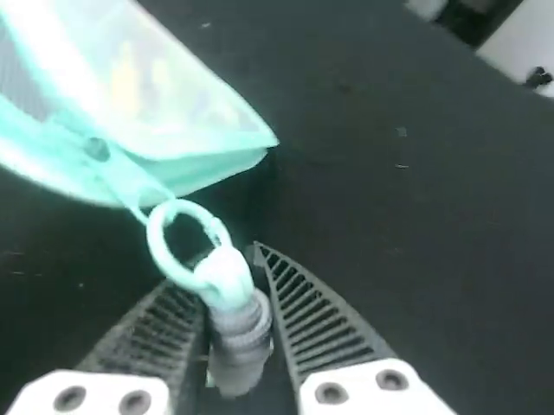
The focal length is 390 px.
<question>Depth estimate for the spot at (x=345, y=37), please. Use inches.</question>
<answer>14.2 inches.</answer>
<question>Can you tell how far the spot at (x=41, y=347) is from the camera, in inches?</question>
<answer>7.3 inches.</answer>
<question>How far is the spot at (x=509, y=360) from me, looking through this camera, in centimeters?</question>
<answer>24.9 centimeters.</answer>
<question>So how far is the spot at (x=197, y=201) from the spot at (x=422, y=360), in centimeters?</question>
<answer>16.4 centimeters.</answer>
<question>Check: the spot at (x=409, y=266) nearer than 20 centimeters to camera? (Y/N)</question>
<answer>N.</answer>
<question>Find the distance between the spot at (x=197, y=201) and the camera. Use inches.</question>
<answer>9.5 inches.</answer>
